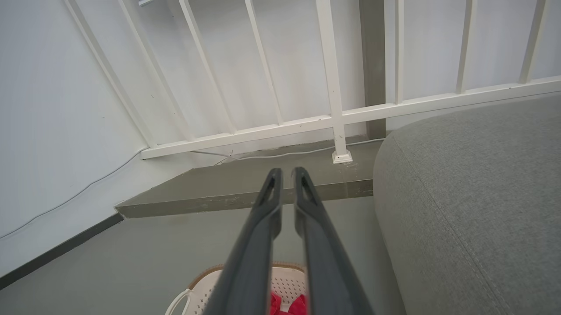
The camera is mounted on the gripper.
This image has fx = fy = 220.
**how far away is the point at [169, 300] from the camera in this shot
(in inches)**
Approximately 22.4 in.

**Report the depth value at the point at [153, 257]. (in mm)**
Maybe 713 mm.

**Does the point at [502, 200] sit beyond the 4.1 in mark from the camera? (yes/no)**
yes

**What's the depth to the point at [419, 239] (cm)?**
Roughly 26.9 cm.

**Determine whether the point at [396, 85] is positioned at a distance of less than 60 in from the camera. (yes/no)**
yes

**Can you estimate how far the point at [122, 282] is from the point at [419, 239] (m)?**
roughly 0.827 m

